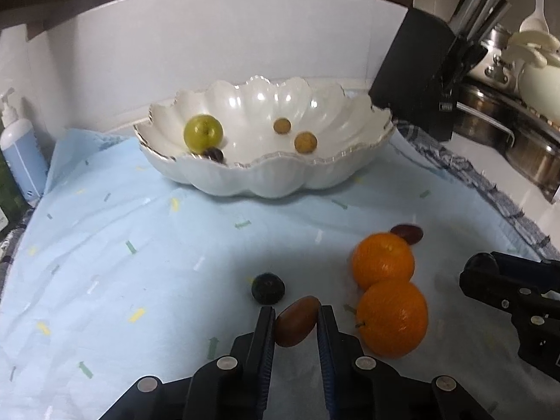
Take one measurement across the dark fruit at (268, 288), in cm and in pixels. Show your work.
Actual span ≈ 2.2 cm
Opposite edges: (251, 288), (284, 288)
Span in the image = 284 - 251 = 33 px
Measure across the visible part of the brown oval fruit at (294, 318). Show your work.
Actual span ≈ 1.6 cm
Opposite edges: (284, 309), (309, 333)
Span in the image = √((309 - 284)² + (333 - 309)²) = 35 px
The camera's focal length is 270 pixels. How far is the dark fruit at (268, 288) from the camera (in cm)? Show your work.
Distance from the camera = focal length × actual span / span in the image = 270 × 2.2 / 33 = 18.0 cm
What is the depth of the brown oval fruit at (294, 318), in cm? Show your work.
Distance from the camera = focal length × actual span / span in the image = 270 × 1.6 / 35 = 12.3 cm
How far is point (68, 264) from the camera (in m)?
0.178
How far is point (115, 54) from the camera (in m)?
0.230
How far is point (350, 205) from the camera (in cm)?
24.0
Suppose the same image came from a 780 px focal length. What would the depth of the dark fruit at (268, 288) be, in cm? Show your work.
Distance from the camera = focal length × actual span / span in the image = 780 × 2.2 / 33 = 52.0 cm
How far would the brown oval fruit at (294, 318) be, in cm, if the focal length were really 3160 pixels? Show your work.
Distance from the camera = focal length × actual span / span in the image = 3160 × 1.6 / 35 = 144.5 cm
